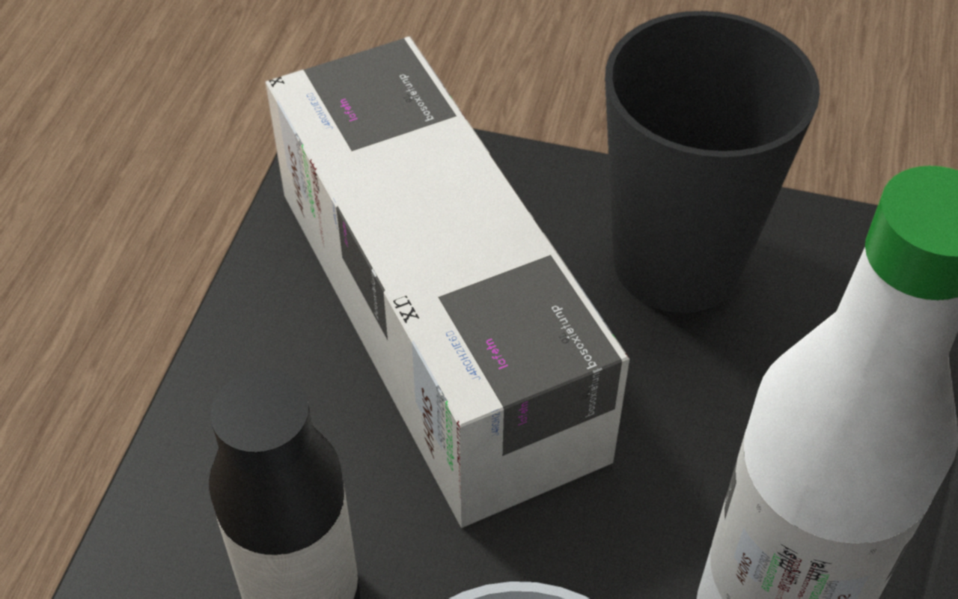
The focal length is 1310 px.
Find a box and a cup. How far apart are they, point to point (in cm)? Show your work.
Box: at (447, 280), depth: about 50.8 cm
Cup: at (691, 193), depth: about 51.9 cm
Gap across the image: about 10.2 cm
Depth gap = 51.9 - 50.8 = 1.1 cm
Straight-line distance = sqrt(gap across the image^2 + depth gap^2) = sqrt(10.2^2 + 1.1^2) = 10.3 cm
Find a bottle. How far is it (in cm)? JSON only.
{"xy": [852, 418], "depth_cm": 36.4}
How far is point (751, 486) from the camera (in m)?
0.410
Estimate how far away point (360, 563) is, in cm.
51.7
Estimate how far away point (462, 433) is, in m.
0.471
